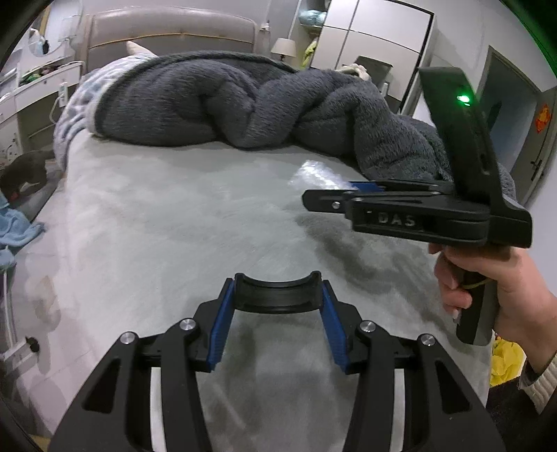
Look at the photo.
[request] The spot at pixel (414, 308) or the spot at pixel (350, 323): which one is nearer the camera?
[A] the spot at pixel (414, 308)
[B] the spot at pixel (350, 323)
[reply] B
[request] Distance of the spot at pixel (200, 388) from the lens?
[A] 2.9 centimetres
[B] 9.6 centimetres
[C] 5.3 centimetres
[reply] B
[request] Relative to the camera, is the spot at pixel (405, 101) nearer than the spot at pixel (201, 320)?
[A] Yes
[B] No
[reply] B
